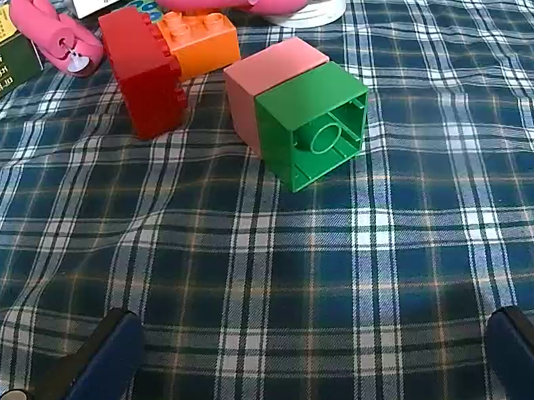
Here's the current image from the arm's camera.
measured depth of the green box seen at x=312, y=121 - 12.1cm
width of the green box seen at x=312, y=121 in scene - 4.0cm
